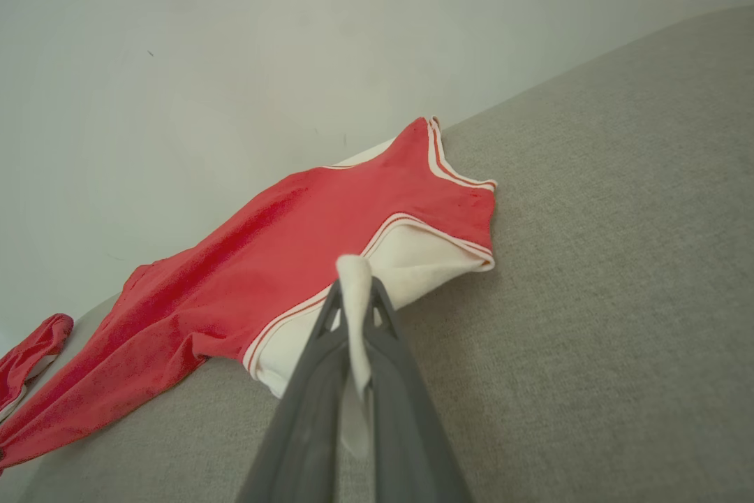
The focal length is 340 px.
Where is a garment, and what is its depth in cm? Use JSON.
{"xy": [222, 301], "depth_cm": 26.7}
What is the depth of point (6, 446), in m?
0.228
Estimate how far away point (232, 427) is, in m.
0.191
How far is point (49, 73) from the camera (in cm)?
48.1
